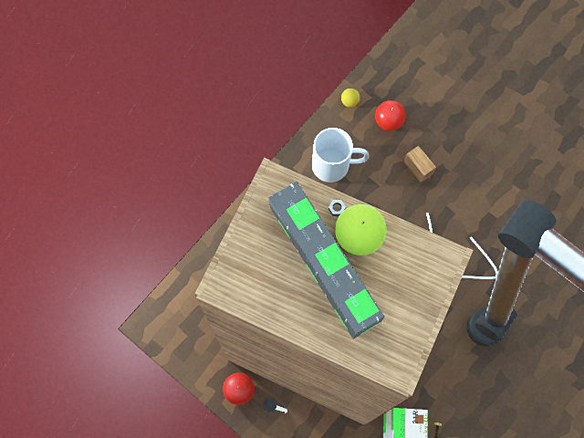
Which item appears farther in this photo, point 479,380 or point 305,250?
point 479,380

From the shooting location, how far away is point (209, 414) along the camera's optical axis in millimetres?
2505

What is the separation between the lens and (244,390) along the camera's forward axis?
5.285 feet

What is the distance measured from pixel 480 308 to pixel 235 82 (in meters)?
1.401

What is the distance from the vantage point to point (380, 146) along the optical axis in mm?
1811

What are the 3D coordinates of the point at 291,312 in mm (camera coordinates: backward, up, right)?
(-1082, -118, -1)

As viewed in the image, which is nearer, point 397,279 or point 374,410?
point 397,279

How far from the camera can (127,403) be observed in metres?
2.512

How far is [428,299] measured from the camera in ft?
3.571

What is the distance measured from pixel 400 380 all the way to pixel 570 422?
2.433ft

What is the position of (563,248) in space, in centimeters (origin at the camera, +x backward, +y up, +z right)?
(-116.1, -4.0, 36.7)

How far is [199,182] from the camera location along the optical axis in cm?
270.8

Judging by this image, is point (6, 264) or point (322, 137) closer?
point (322, 137)

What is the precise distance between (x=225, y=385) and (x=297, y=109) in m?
1.347

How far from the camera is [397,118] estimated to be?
177.2 centimetres

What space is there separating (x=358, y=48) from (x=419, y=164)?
118.4cm

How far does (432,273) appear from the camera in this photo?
1098 mm
